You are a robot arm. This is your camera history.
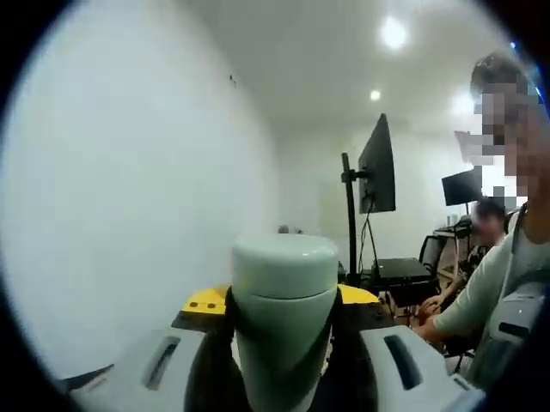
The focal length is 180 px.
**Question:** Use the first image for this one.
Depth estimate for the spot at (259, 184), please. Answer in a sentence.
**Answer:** The spot at (259, 184) appears at a camera distance of 169.8 cm.

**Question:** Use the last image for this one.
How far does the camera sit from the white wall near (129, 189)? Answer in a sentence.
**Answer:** The depth of the white wall near (129, 189) is 42.7 cm.

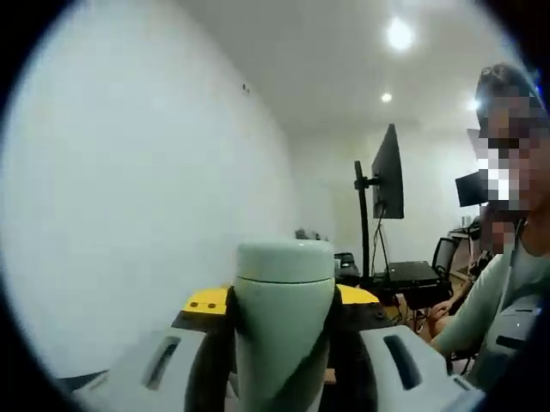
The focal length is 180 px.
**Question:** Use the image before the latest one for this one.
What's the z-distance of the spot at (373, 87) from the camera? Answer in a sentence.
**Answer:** Measured from the camera, the spot at (373, 87) is 145.9 cm away.

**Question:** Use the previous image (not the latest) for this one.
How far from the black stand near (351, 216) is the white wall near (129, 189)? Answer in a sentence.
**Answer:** Between the white wall near (129, 189) and the black stand near (351, 216), the distance is 93.3 cm.

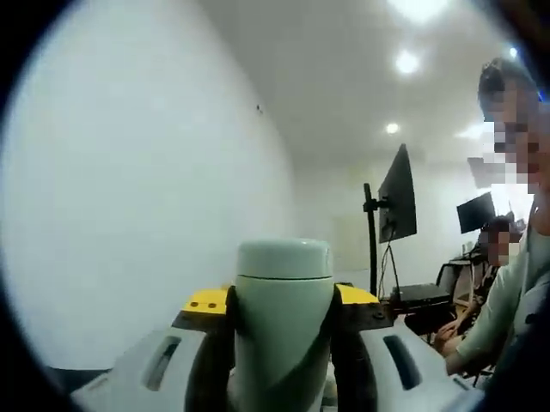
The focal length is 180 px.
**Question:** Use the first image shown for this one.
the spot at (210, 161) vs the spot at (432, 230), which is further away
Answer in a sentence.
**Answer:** Of the two, the spot at (210, 161) and the spot at (432, 230), the farther is the spot at (432, 230).

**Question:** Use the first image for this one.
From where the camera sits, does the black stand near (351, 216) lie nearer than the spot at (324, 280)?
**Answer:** No.

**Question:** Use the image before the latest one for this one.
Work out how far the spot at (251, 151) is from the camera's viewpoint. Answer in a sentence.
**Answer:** The depth of the spot at (251, 151) is 133.5 cm.

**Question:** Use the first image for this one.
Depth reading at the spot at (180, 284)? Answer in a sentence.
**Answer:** Seen from the camera, the spot at (180, 284) lies at a depth of 59.7 cm.

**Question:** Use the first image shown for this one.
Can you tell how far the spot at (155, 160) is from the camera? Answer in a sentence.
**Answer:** The distance between the lens and the spot at (155, 160) is 54.7 cm.

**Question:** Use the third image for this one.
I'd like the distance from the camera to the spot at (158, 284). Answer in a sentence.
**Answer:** The range from the camera to the spot at (158, 284) is 42.8 cm.

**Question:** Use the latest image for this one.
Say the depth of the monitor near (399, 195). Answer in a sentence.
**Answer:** From the lens, the monitor near (399, 195) is about 64.7 cm away.

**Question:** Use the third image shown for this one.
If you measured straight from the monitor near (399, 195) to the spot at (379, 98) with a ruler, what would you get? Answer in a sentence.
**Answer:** Going straight from the monitor near (399, 195) to the spot at (379, 98) covers 132.4 cm.

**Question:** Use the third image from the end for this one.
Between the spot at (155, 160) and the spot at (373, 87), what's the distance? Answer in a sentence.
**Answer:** Measured in 3D, the distance from the spot at (155, 160) to the spot at (373, 87) is 208.1 cm.

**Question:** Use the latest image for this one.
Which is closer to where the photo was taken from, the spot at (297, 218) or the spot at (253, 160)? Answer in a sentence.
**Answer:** Comparing how far the spot at (297, 218) and the spot at (253, 160) are from the camera, the nearer is the spot at (253, 160).

